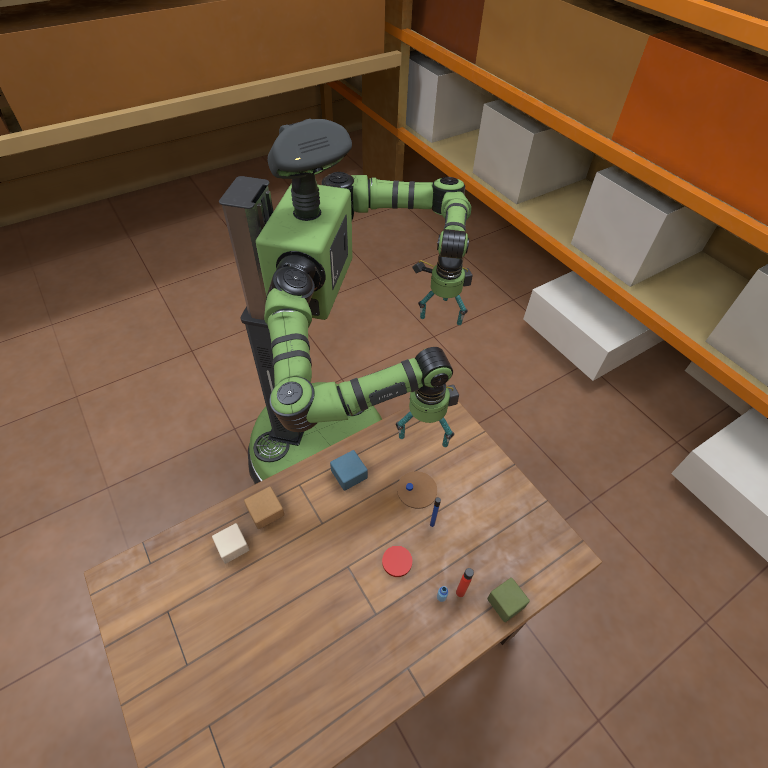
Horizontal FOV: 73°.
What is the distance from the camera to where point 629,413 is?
95.45 inches

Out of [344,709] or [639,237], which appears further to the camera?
[639,237]

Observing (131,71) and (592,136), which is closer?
(592,136)

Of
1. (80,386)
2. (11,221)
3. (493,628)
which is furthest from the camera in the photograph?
(11,221)

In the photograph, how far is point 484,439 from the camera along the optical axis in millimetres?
1387

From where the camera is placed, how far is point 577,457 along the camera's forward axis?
226.7 cm

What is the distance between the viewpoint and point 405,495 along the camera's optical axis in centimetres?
127.3

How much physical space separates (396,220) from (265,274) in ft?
7.398

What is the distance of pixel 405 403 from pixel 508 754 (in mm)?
1369

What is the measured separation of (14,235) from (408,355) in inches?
100.26

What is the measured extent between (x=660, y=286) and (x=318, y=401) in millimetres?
1910

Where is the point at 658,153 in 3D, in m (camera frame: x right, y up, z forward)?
(1.013, 0.851, 1.914)

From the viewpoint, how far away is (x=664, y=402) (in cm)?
247.0

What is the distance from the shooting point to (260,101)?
3545 millimetres

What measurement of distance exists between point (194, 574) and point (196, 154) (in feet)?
10.629

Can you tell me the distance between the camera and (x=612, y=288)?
2.186 m

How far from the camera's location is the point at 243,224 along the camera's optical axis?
4.135 feet

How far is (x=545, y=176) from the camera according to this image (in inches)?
103.12

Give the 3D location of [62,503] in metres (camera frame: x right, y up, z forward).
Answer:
(-1.286, -0.478, 2.074)

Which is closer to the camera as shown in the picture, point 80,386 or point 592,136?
point 592,136

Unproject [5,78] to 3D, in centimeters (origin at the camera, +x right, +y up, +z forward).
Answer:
(-144.2, 116.4, 197.6)

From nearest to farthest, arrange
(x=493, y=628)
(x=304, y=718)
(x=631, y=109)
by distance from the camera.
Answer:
(x=304, y=718)
(x=493, y=628)
(x=631, y=109)

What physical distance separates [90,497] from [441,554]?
1599 millimetres
